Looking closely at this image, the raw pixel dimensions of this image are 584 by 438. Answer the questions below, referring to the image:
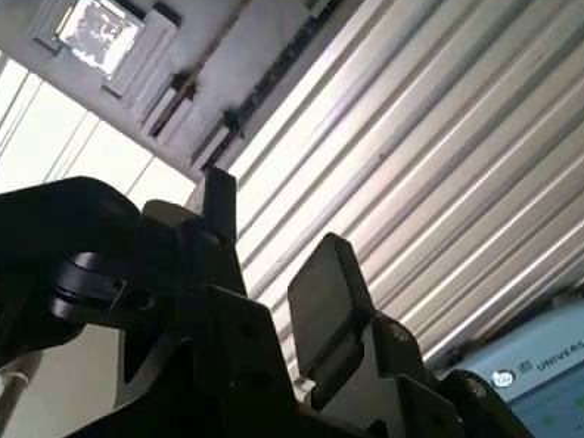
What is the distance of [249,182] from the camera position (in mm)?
378

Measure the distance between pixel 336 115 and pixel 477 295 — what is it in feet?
0.568

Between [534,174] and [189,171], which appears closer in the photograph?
[189,171]

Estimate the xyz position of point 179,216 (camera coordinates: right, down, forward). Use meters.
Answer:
(-0.025, -0.001, 0.127)

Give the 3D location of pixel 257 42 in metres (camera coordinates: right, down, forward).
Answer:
(-0.020, -0.099, 0.331)

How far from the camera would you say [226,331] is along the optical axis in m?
0.084

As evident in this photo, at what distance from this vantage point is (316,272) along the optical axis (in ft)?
0.488

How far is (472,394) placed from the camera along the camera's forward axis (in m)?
0.109

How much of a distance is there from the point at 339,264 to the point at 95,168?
0.881ft

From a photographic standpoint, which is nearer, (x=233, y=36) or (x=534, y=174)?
(x=233, y=36)

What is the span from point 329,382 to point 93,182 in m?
0.063

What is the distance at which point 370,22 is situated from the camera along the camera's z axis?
33.9cm

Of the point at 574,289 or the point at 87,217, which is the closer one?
the point at 87,217

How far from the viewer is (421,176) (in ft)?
1.258

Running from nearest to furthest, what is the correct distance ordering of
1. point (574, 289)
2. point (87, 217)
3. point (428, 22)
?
point (87, 217) → point (428, 22) → point (574, 289)

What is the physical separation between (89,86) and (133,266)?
0.265 meters

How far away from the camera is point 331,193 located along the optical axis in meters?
0.386

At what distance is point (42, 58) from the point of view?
32.4 centimetres

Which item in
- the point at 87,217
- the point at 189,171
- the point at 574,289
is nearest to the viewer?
the point at 87,217

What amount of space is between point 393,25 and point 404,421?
0.958 ft

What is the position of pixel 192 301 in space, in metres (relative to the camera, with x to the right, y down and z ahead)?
(-0.016, 0.013, 0.092)

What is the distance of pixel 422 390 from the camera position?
0.096 m

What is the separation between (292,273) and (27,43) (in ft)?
0.727
